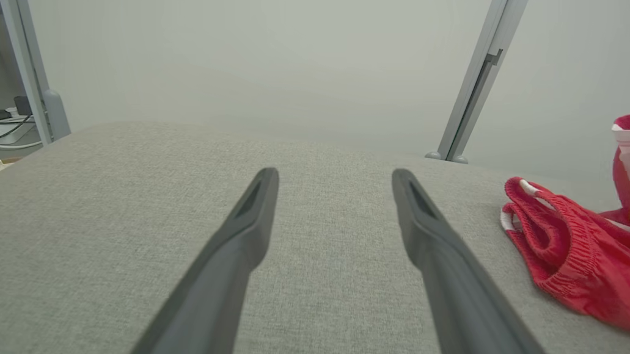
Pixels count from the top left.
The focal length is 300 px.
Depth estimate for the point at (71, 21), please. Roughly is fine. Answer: Close to 69 cm.
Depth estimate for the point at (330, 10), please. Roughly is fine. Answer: Close to 60 cm.
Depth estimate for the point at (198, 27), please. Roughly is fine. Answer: Close to 66 cm.
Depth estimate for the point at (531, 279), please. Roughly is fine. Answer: Close to 24 cm.
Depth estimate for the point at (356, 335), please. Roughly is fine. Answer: Close to 20 cm.
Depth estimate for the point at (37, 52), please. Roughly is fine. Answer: Close to 75 cm.
